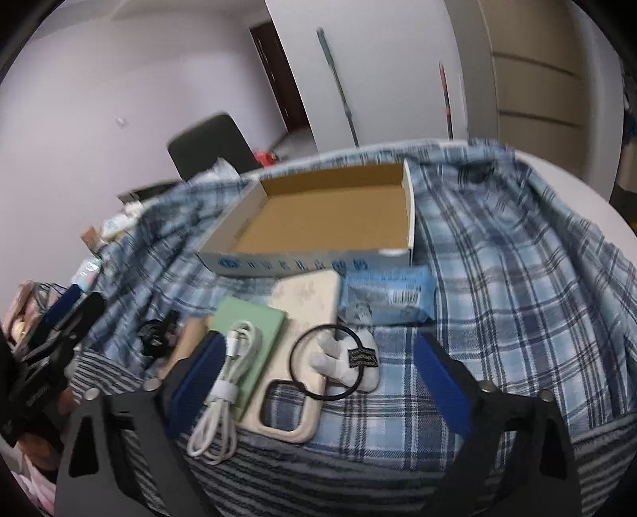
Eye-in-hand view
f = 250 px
I'm curious how wide the blue tissue pack is. Use a full sentence.

The real width of the blue tissue pack is roughly 0.044 m.

At what distance from the camera does the blue tissue pack appear? Use a full sentence.

Looking through the camera, the blue tissue pack is about 0.175 m away.

Distance of the blue tissue pack at (385,297) relative to the cardboard box at (343,219)? Use a full sentence.

The distance of the cardboard box at (343,219) from the blue tissue pack at (385,297) is about 0.154 m.

